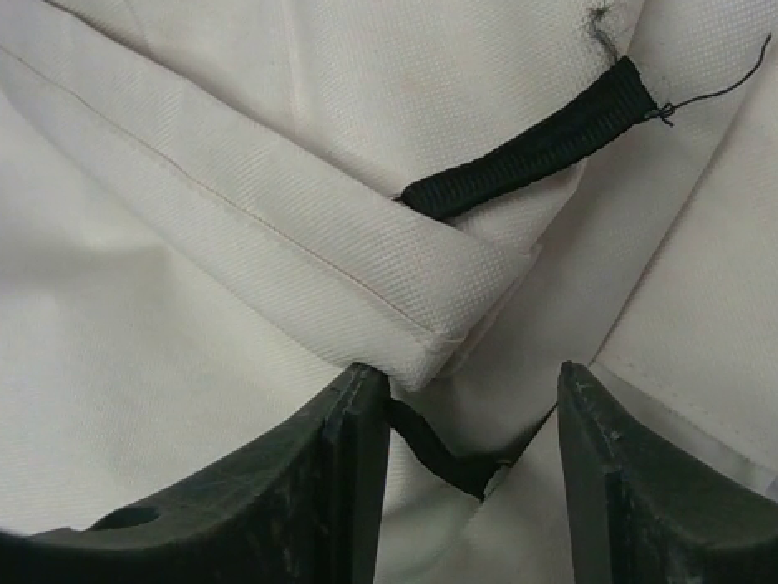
Centering the tool tip on the fabric at column 108, row 248 calls for a sideways translation of 11.0 centimetres left.
Looking down the gripper's axis, the fingertips are behind the fabric at column 108, row 248 by 6.5 centimetres.
